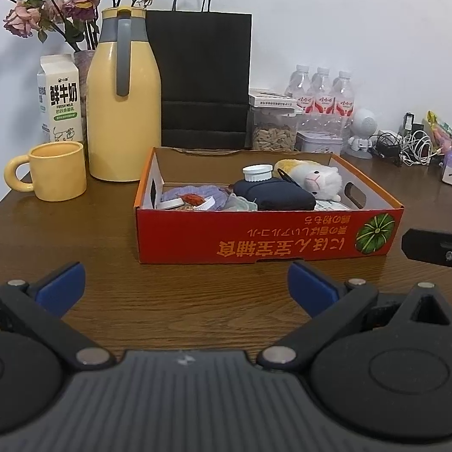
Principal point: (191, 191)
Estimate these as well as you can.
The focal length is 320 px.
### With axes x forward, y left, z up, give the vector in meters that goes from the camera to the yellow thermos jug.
0.475, 0.099, 0.168

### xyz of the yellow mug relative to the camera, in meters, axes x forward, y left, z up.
0.467, 0.202, 0.032

